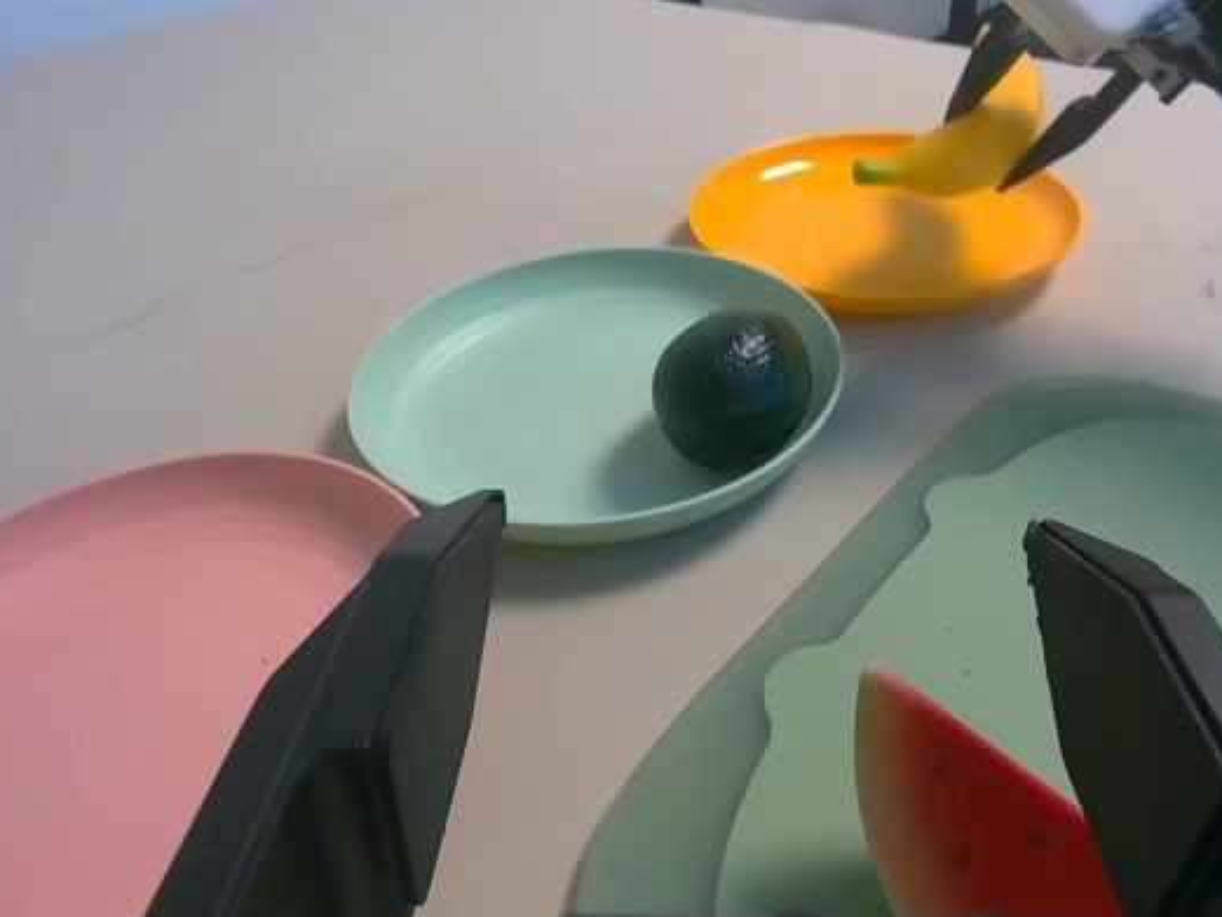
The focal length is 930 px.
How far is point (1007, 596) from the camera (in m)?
0.30
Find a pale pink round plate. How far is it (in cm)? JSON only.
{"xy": [118, 620], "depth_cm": 31.7}
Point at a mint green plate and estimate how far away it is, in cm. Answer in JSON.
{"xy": [510, 385], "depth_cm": 40.3}
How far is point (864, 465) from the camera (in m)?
0.36
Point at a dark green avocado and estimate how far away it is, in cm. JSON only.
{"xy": [732, 392], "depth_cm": 32.8}
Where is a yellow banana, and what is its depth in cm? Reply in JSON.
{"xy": [962, 155], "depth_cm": 44.3}
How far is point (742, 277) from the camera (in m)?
0.43
